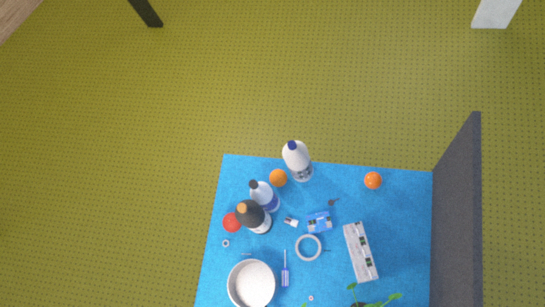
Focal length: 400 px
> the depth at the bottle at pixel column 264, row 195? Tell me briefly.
About 1.34 metres.
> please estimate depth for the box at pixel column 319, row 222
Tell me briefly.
Around 1.46 metres.
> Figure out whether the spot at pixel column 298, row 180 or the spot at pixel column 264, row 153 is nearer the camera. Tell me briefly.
The spot at pixel column 298, row 180 is the nearer one.
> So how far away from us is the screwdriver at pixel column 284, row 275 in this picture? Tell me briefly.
That's 1.43 metres.
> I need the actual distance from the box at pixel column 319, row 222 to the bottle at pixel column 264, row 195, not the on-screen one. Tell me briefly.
It's about 0.26 metres.
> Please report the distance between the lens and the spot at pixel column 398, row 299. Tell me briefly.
1.36 metres or so.
